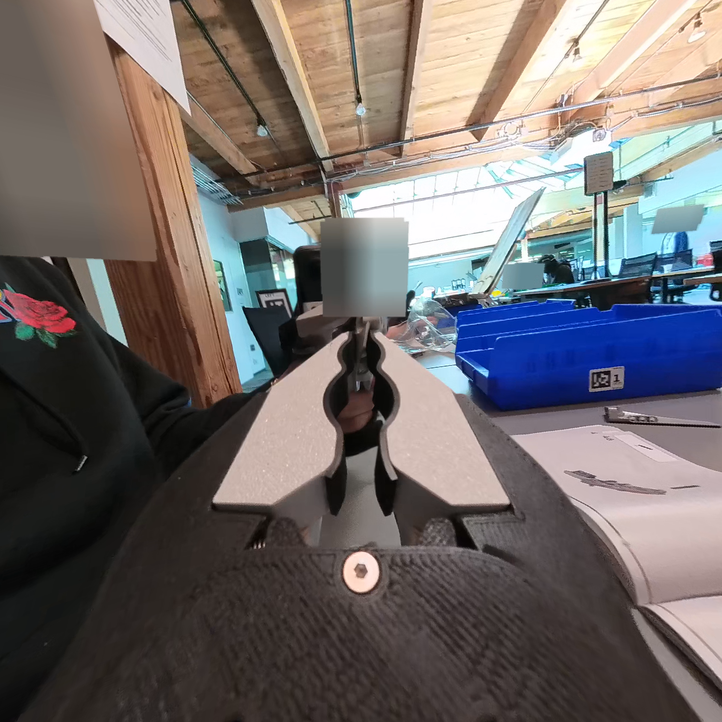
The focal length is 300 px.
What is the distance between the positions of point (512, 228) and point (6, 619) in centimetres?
156.9

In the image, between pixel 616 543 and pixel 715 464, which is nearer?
pixel 616 543

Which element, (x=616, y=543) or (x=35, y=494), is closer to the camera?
(x=616, y=543)

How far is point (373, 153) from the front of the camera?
190.22 inches

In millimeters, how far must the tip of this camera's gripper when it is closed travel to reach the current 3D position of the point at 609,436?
307

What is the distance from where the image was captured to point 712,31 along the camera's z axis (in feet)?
11.827

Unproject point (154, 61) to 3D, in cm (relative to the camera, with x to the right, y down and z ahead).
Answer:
(-47.2, -68.4, 69.2)

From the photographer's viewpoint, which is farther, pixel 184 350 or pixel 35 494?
pixel 184 350

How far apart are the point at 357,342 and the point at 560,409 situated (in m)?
0.370

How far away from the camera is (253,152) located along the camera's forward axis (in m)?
4.489

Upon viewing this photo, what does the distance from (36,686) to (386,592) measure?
20.7cm

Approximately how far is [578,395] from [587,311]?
24.6cm

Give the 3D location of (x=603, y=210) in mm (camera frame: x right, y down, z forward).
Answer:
(2953, -1837, 3685)

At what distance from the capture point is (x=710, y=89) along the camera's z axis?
165.93 inches

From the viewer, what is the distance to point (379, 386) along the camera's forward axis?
105 mm

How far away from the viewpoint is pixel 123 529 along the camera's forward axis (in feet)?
0.718

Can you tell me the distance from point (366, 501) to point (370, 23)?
13.560ft

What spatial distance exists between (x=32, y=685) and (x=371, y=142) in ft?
18.943

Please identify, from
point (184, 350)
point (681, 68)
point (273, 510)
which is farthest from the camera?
point (681, 68)

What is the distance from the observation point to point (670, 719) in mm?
39

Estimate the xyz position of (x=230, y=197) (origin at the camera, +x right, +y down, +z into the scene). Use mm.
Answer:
(-2052, -2579, 4771)

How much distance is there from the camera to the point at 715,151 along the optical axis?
15.945 ft

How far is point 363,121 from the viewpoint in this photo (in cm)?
419.0

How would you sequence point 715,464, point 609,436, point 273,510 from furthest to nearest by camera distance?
point 609,436 > point 715,464 > point 273,510

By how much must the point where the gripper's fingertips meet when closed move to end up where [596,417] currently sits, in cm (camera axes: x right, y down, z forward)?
(27.5, 8.0, 20.1)

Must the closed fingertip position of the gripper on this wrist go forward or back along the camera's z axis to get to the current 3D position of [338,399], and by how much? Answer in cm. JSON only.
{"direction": "back", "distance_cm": 4.7}

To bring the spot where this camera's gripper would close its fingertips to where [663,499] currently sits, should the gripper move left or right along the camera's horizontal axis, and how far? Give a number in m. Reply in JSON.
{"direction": "right", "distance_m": 0.185}
